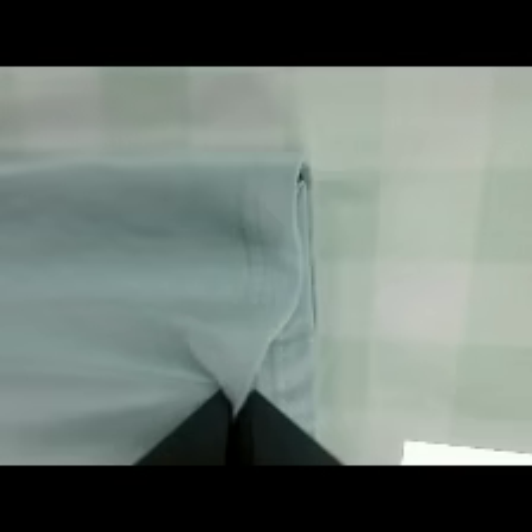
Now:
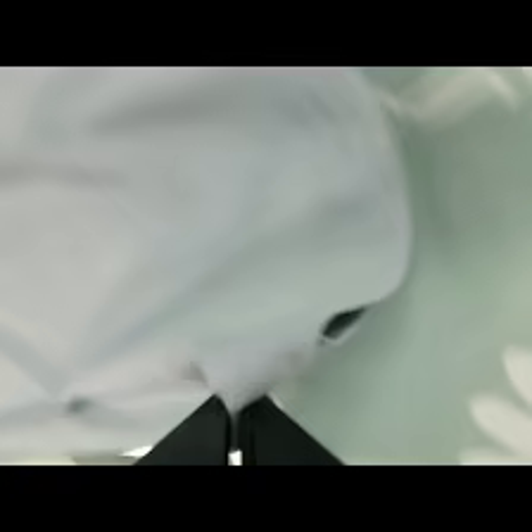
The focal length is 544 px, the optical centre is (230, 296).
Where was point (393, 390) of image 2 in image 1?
out of view
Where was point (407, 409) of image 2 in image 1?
out of view
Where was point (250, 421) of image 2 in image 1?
on the gripper
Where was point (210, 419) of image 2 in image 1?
on the gripper
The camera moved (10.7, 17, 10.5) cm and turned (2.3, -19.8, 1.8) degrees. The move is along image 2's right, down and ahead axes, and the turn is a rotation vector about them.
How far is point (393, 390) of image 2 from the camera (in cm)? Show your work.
Same point in image 1: out of view, so can't triangulate
Estimated depth: about 19.1 cm
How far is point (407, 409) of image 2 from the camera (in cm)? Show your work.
Same point in image 1: out of view, so can't triangulate
Estimated depth: about 19.0 cm
